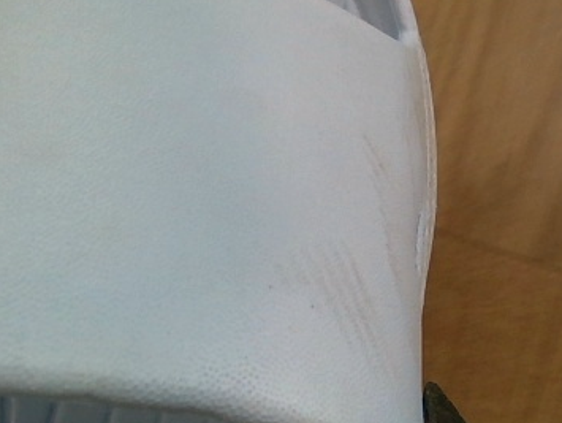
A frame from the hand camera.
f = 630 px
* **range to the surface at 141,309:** 2.6in.
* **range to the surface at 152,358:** 2.5in.
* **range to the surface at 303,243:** 3.1in.
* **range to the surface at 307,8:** 3.9in.
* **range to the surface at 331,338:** 2.9in.
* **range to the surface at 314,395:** 2.7in.
